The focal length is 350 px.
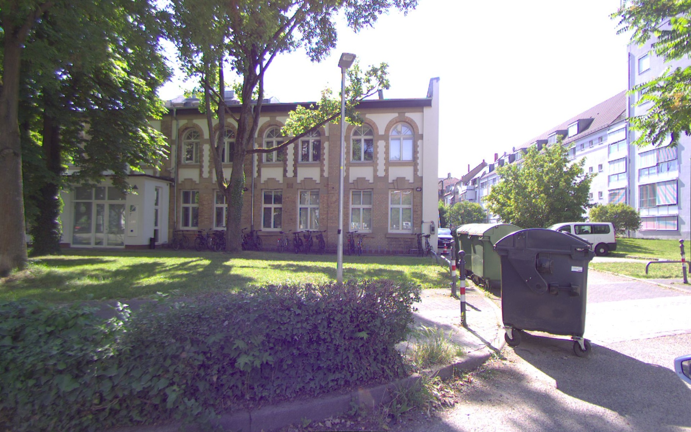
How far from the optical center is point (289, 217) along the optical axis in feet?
63.8

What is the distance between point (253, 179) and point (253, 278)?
12987 millimetres

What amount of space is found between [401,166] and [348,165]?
110 inches

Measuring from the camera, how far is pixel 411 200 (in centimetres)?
1857

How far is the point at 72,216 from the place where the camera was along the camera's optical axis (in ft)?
67.2

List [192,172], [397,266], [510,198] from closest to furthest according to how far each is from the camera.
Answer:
[397,266]
[192,172]
[510,198]

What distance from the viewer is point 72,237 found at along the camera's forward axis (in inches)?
837

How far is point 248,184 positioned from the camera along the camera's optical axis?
64.7 feet

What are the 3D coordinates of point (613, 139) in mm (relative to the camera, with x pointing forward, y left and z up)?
(38754, -29064, 8276)

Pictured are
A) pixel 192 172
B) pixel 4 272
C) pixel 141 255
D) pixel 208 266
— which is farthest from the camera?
pixel 192 172

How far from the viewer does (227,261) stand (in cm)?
1057

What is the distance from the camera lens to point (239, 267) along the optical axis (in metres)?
9.52

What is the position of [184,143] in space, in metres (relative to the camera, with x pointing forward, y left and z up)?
(22.53, 10.38, 4.59)

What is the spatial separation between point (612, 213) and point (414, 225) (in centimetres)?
2547

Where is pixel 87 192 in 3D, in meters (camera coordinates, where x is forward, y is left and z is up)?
(21.15, 15.54, 1.52)

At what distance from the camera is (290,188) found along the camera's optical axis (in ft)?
63.9

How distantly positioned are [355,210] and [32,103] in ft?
45.7

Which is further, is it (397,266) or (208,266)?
(397,266)

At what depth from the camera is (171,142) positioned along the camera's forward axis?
20524 millimetres

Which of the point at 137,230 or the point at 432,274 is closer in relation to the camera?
the point at 432,274

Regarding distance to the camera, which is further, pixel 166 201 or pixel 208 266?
pixel 166 201

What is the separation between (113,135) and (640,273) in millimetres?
17582

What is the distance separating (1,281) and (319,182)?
13901mm
